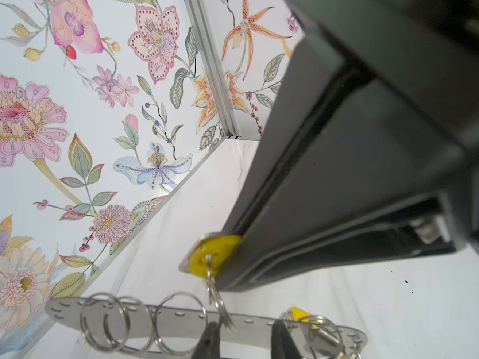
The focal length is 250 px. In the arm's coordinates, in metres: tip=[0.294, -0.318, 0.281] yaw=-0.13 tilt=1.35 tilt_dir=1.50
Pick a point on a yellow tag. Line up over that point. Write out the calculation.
Yellow tag: at (218, 247)
Where the gripper would land: (252, 353)
Error right in the image ≈ 0.002 m
Error up in the image ≈ 0.011 m
Image right, in the arm's axes = (cos(yaw), sin(yaw)) = (cos(-0.13), sin(-0.13)) = (0.992, -0.130)
Image up, in the arm's axes = (-sin(yaw), cos(yaw)) = (0.130, 0.992)
Move = error right * image right + error up * image up = 0.002 * (0.992, -0.130) + 0.011 * (0.130, 0.992) = (0.003, 0.011) m
New position = tip + move = (0.294, -0.318) + (0.003, 0.011) = (0.297, -0.307) m
Length of the move = sqrt(0.003^2 + 0.011^2) = 0.011 m
Lined up already (within 0.02 m)? 0.011 < 0.02, so yes
